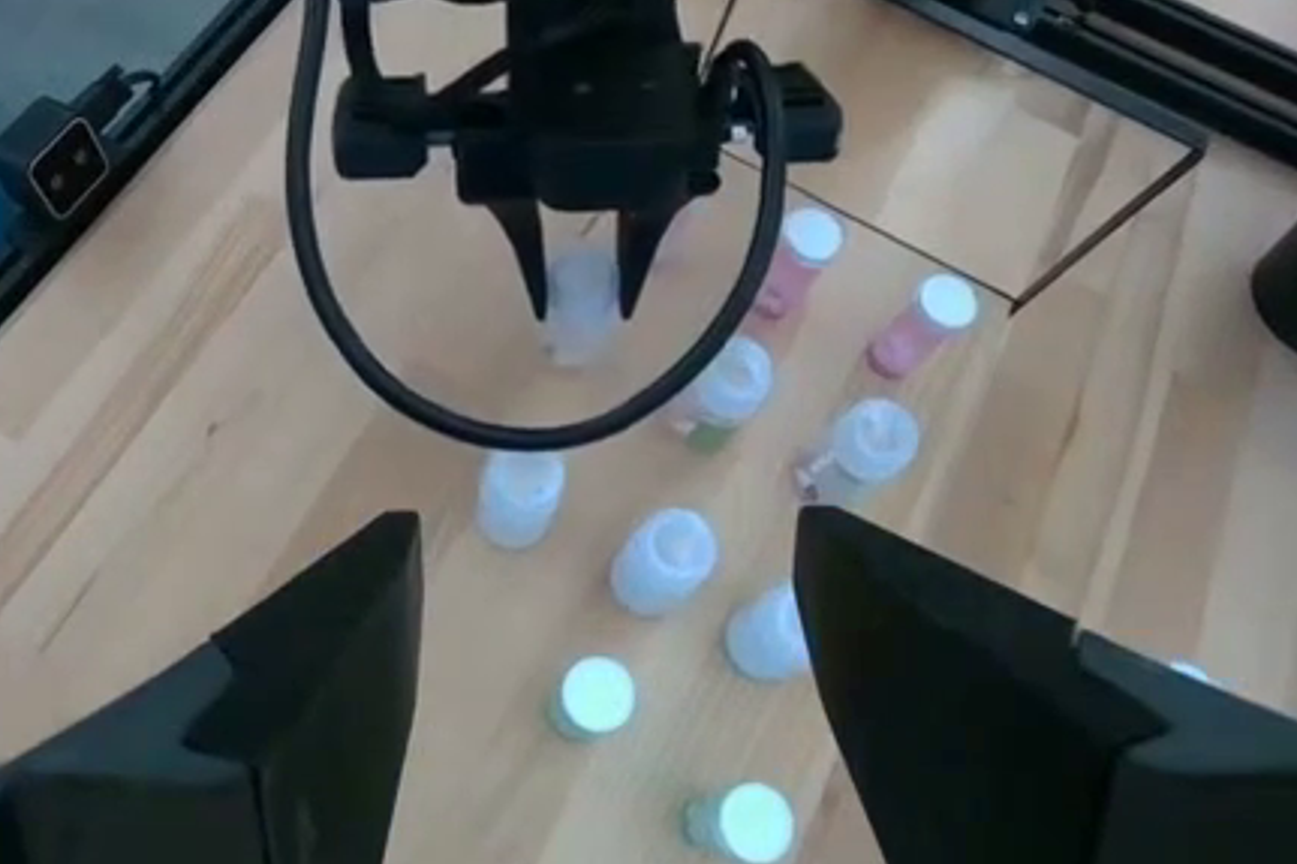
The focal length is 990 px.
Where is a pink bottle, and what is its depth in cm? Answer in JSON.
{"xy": [943, 308], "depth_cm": 43.7}
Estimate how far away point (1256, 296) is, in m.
0.58
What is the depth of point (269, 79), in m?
0.58
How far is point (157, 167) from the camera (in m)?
0.55
